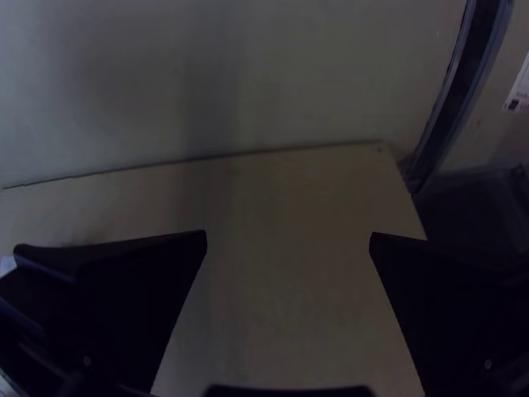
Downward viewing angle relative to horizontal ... 57°
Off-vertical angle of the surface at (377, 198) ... 90°
